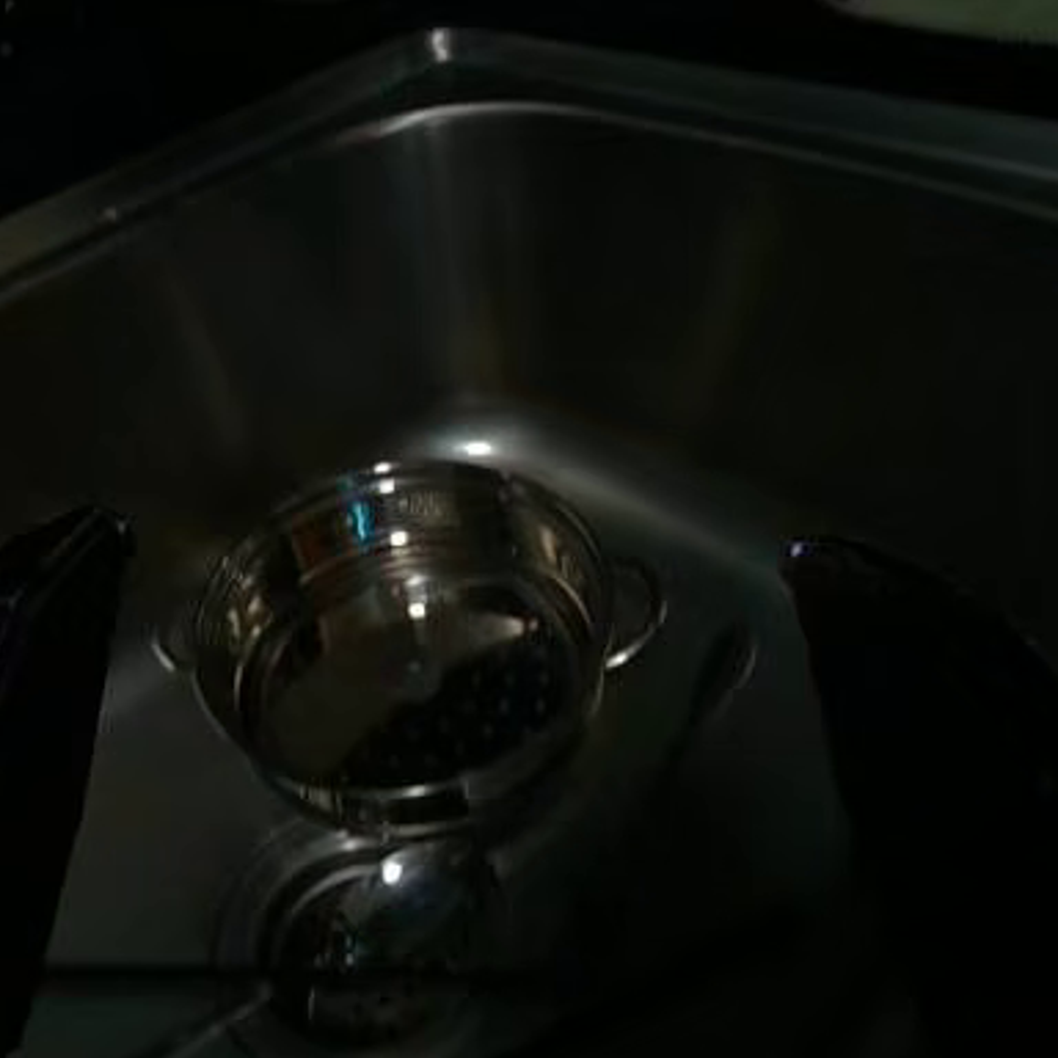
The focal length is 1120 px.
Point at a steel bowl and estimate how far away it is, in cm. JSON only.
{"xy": [400, 646], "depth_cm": 48.0}
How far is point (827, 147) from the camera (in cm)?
39.3
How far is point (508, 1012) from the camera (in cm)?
37.7
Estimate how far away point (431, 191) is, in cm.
48.3
